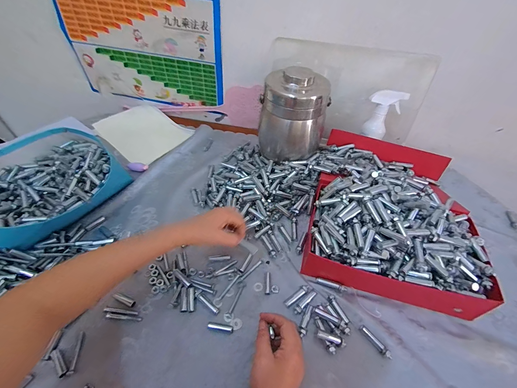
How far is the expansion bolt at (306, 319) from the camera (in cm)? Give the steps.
Opposite edges: (309, 304), (300, 336)
Real span: about 5.5 cm
Span in the image = sqrt((309 - 300)^2 + (336 - 304)^2) = 33 px
Focal length: about 250 px
Distance from the camera = focal length * real span / span in the image = 250 * 5.5 / 33 = 41.7 cm
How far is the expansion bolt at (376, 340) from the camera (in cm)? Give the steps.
Opposite edges: (360, 325), (391, 358)
Real span: about 7.1 cm
Span in the image = sqrt((391 - 360)^2 + (358 - 325)^2) = 45 px
Distance from the camera = focal length * real span / span in the image = 250 * 7.1 / 45 = 39.4 cm
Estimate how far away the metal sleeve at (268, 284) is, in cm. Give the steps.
Opposite edges: (268, 272), (267, 294)
Real span: about 4.1 cm
Span in the image = sqrt((268 - 267)^2 + (294 - 272)^2) = 22 px
Distance from the camera = focal length * real span / span in the image = 250 * 4.1 / 22 = 46.6 cm
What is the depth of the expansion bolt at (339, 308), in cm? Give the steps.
Opposite edges: (329, 295), (348, 324)
Real span: about 5.9 cm
Span in the image = sqrt((348 - 329)^2 + (324 - 295)^2) = 35 px
Distance from the camera = focal length * real span / span in the image = 250 * 5.9 / 35 = 42.1 cm
